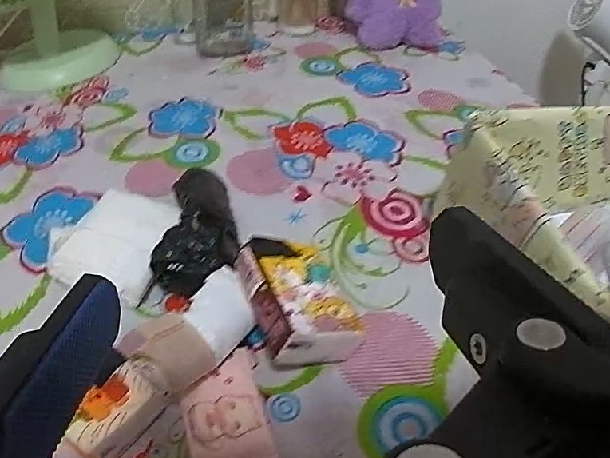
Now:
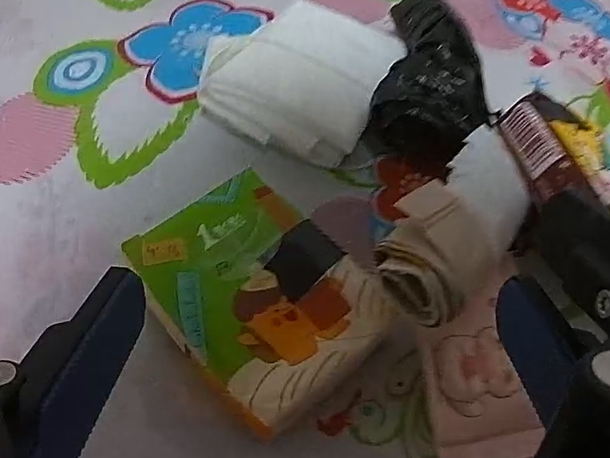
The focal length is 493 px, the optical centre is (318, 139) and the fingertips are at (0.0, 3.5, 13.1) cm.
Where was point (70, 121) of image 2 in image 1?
out of view
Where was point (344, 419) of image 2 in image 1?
[144, 456]
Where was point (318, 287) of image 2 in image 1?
[111, 379]
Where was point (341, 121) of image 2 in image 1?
[133, 277]
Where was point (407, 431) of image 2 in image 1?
out of view
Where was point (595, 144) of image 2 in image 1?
[303, 265]
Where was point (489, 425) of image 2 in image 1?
[227, 455]
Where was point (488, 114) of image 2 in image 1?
[230, 257]
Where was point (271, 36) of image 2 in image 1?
[88, 223]
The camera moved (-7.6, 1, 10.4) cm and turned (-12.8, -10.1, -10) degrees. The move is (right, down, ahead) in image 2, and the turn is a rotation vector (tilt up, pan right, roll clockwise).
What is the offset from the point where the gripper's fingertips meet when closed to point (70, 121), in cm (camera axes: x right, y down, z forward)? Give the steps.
In image 1: out of view, so can't triangulate
Estimated depth: about 20.9 cm
Right of the camera: about -11.6 cm
Down from the camera: about -0.9 cm
From the fingertips = (right, down, depth) - fingertips = (-11.6, -0.9, 20.9) - (0.0, 3.5, 13.1) = (-11.6, -4.4, 7.8) cm
Would closing now pinch that exact spot? no
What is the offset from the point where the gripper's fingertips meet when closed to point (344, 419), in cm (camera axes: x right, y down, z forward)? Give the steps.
In image 1: (144, 456)
Lens distortion: too large to triangulate
Estimated depth: about 12.8 cm
Right of the camera: about 0.8 cm
Down from the camera: about 8.2 cm
From the fingertips = (right, down, depth) - fingertips = (0.8, 8.2, 12.8) - (0.0, 3.5, 13.1) = (0.8, 4.7, -0.3) cm
Would closing now pinch that exact spot? no
